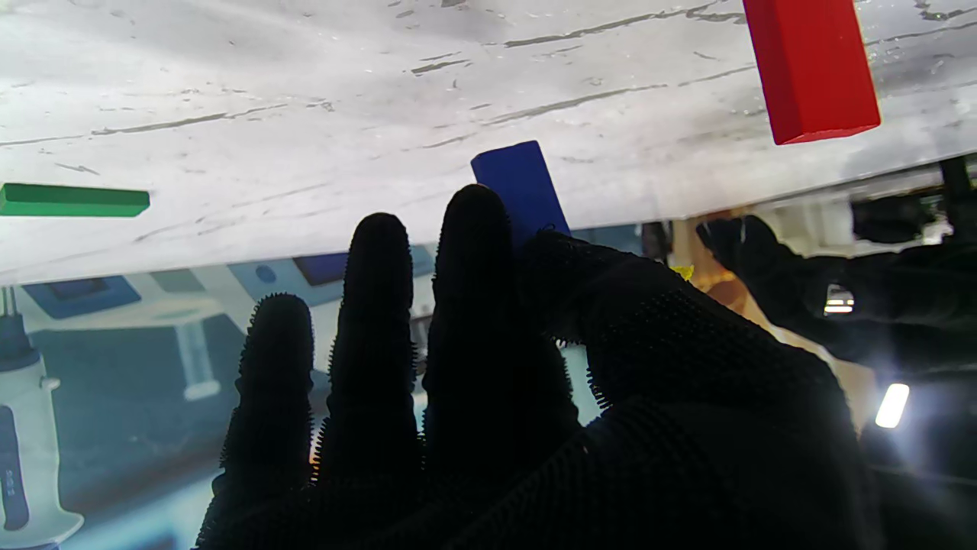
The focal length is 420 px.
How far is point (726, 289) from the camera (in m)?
1.214
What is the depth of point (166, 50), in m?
0.089
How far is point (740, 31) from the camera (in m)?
0.127
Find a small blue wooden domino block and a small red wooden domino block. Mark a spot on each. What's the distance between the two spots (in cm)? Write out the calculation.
Small blue wooden domino block: at (510, 170), depth ≈ 11.3 cm
Small red wooden domino block: at (812, 62), depth ≈ 8.0 cm
Offset across the image ≈ 5.8 cm
Depth offset = 11.3 - 8.0 = 3.3 cm
Straight-line distance = sqrt(offset across the image^2 + depth offset^2) = sqrt(5.8^2 + 3.3^2) = 6.7 cm
